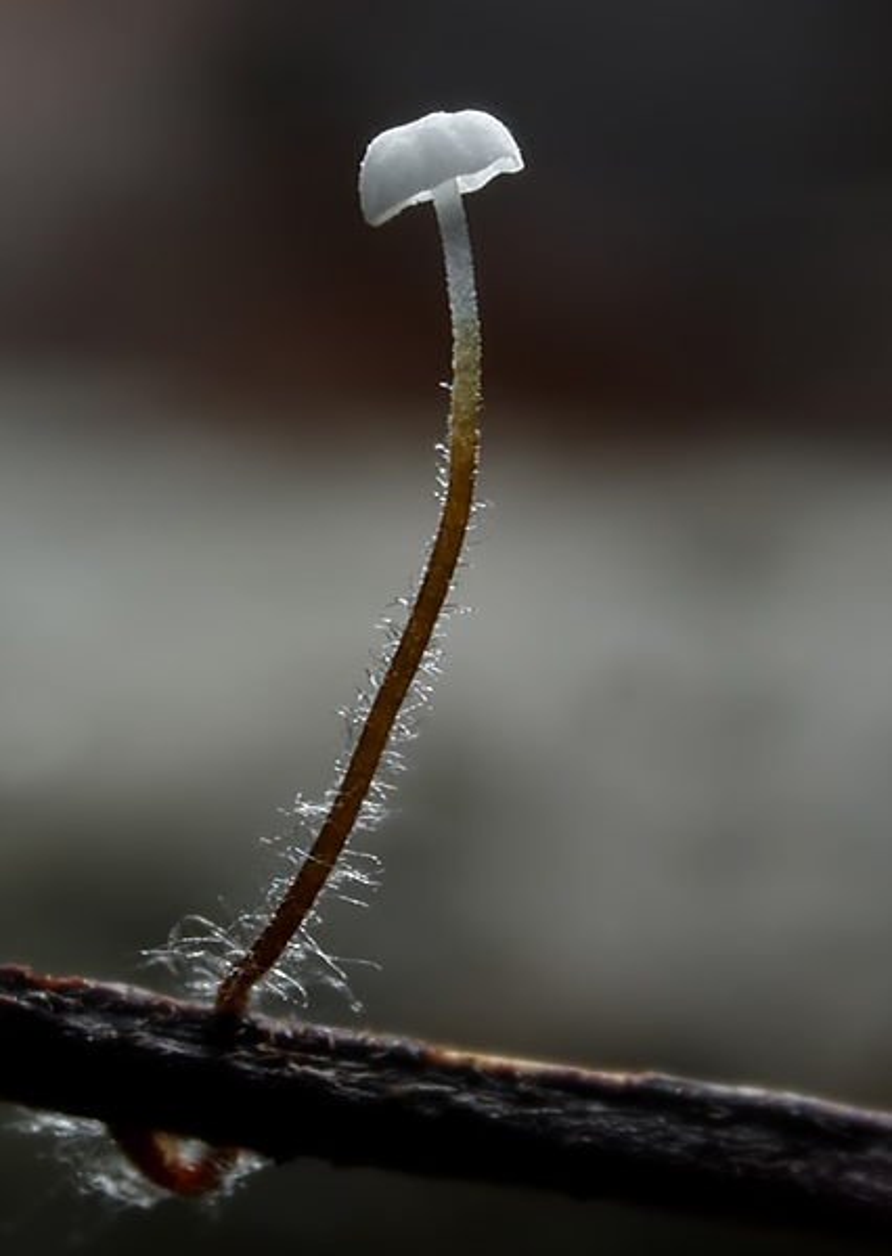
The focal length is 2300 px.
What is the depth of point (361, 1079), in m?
0.048
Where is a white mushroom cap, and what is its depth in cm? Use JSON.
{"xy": [434, 160], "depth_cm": 4.8}
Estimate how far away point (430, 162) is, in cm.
4.8
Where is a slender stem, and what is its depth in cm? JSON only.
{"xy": [411, 629], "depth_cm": 4.9}
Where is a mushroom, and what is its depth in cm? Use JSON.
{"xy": [388, 193], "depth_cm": 4.8}
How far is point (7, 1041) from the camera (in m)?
0.048
